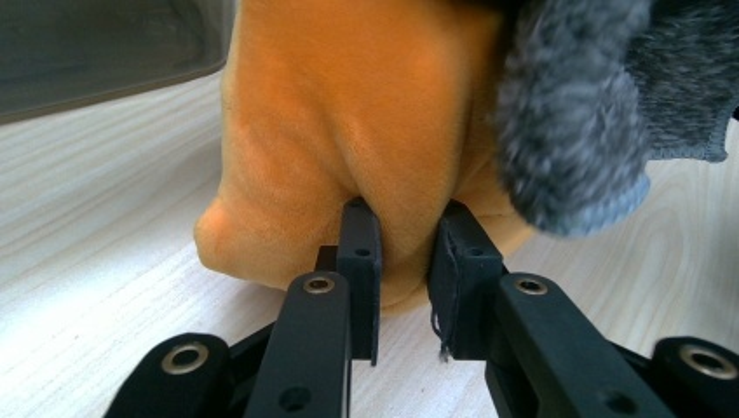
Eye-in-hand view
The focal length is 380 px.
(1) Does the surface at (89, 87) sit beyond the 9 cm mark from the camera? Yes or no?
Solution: yes
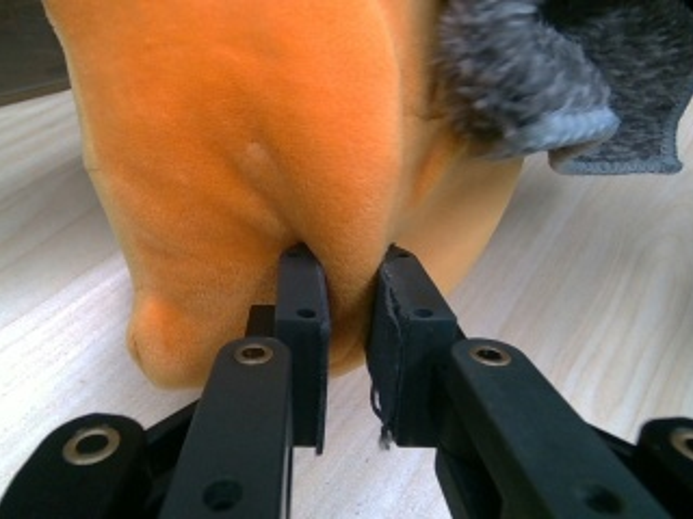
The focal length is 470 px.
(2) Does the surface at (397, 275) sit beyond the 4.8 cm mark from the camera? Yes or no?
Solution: yes
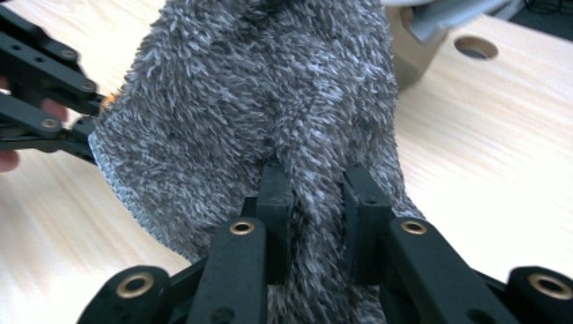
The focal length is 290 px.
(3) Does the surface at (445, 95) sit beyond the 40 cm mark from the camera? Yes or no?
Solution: no
